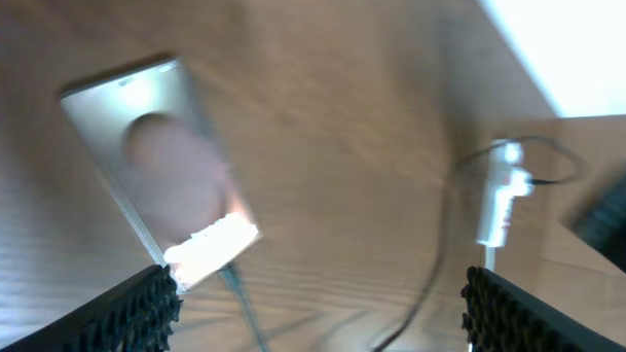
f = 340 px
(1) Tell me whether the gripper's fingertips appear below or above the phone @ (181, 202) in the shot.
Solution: The gripper's fingertips appear below the phone @ (181, 202) in the shot.
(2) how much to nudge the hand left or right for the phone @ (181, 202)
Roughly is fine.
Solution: 4 inches to the left, approximately.
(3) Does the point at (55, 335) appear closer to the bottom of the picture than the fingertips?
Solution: Yes.
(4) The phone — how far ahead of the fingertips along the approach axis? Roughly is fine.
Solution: 6 inches more.
